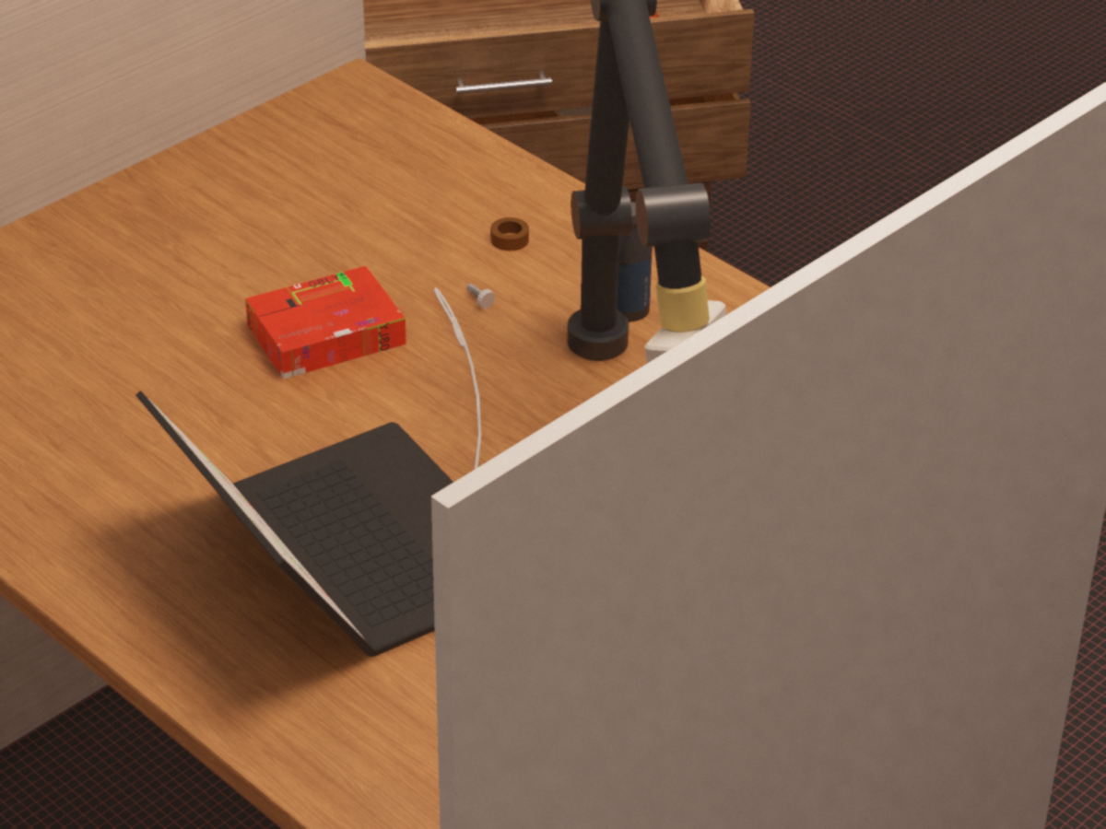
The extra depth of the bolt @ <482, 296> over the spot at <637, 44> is 0.53 m.
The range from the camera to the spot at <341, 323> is 3.13 m.
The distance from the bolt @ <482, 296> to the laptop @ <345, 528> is 0.46 m.
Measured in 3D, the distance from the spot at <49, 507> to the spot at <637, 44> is 0.86 m.
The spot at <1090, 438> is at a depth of 2.90 m.
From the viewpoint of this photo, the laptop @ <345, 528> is 2.88 m away.
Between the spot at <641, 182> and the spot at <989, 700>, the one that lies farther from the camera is the spot at <641, 182>.
